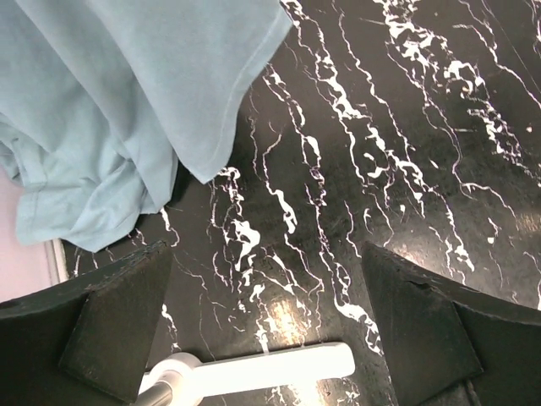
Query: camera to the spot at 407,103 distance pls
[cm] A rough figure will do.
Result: 37
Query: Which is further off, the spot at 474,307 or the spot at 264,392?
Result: spot at 264,392
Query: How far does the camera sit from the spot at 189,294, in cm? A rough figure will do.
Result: 38
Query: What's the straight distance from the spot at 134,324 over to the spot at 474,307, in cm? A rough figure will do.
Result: 10
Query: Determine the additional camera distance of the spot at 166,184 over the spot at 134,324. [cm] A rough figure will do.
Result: 28
